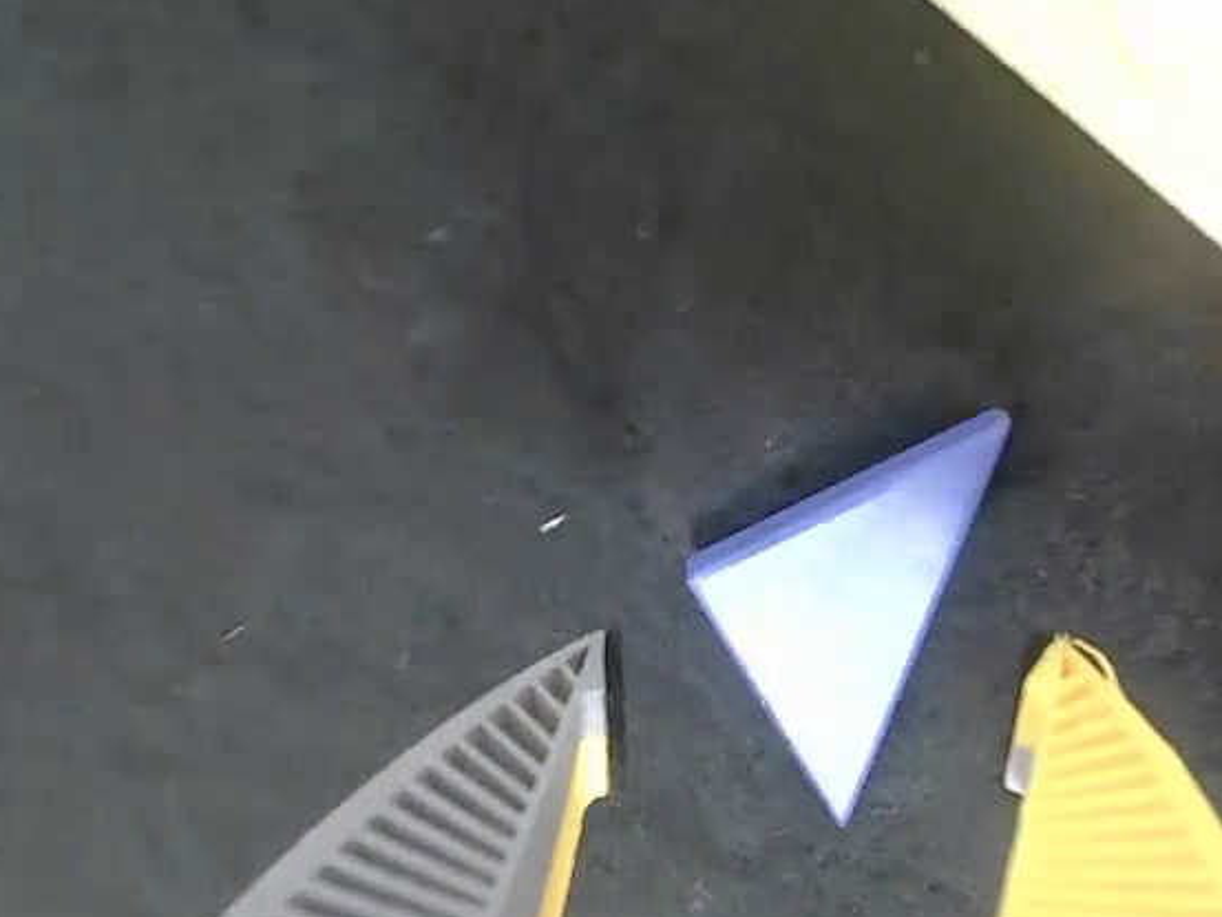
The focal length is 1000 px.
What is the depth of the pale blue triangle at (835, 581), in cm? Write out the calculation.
True size ≈ 3.1 cm
Edges: (728, 537), (928, 620)
Size in the image = √((928 - 728)² + (620 - 537)²) = 217 px
Distance from the camera = focal length × true size / size in the image = 1000 × 3.1 / 217 = 14.3 cm
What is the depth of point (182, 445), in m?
0.16
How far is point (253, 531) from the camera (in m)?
0.16
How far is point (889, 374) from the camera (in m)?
0.14
